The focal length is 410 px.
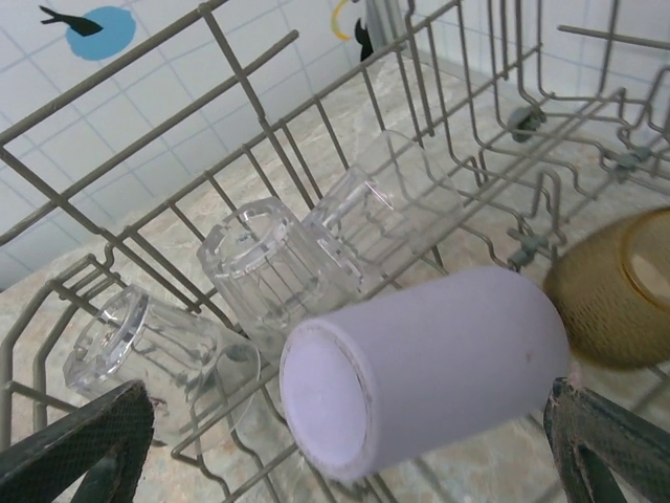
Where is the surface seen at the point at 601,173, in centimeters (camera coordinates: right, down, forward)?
(23.0, -6.9, 35.6)

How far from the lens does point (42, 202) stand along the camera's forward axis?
1.902ft

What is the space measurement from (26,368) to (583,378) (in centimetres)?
53.6

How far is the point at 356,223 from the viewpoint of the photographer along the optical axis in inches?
10.76

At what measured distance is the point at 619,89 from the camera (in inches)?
14.86

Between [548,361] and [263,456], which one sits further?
[263,456]

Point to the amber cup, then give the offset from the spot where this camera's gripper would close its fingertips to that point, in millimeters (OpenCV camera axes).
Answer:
[618, 292], offset (119, -17, 81)

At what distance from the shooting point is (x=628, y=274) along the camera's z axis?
16.8cm

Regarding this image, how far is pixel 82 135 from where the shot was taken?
1.821 feet

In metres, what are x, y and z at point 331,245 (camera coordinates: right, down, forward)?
(-0.005, -0.004, 0.272)

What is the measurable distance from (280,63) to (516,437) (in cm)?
58.3

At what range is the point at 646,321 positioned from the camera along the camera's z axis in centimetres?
17.1

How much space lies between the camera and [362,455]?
14.3cm

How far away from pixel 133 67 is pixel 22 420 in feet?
1.427

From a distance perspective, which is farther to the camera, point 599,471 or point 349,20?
point 349,20

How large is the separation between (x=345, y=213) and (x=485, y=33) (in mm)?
377

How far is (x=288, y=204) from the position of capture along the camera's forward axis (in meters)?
0.475

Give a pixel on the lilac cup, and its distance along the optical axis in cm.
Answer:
(428,368), 15.2 cm

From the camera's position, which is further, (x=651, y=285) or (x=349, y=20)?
(x=349, y=20)
